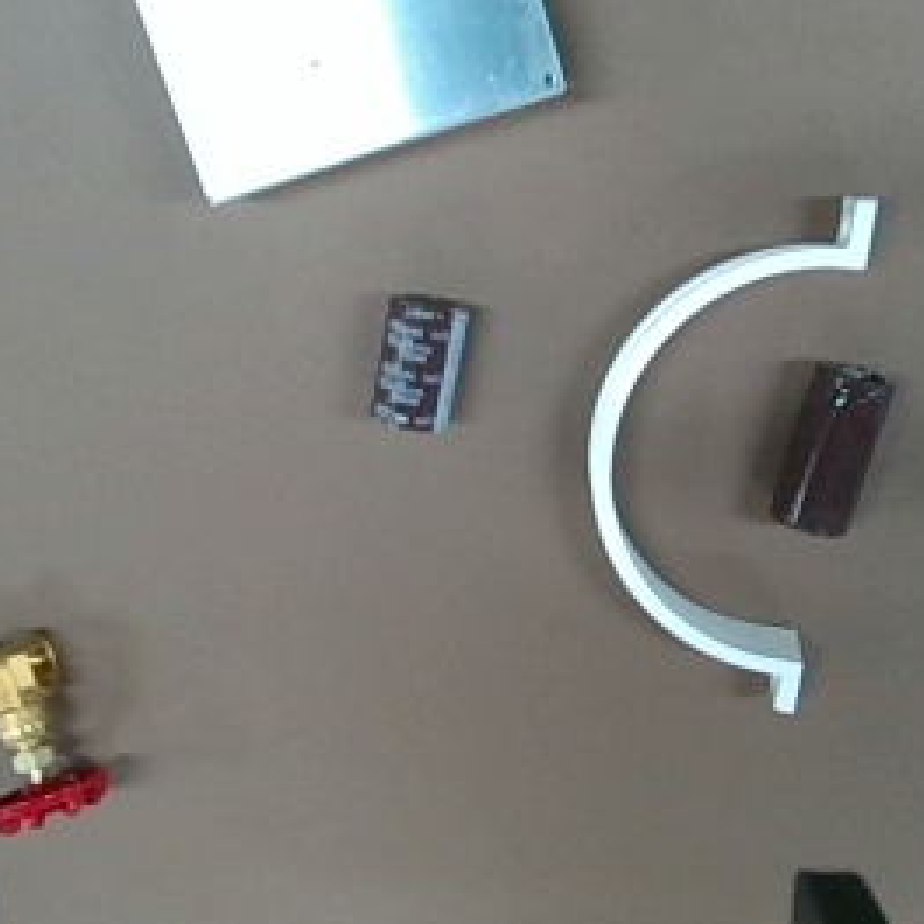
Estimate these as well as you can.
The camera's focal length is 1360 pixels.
In the real scene, the dark brown capacitor near (827, 446) and the black capacitor near (421, 358) are separated by 6 in, point to point.
The distance between the lens and the black capacitor near (421, 358) is 19 in.
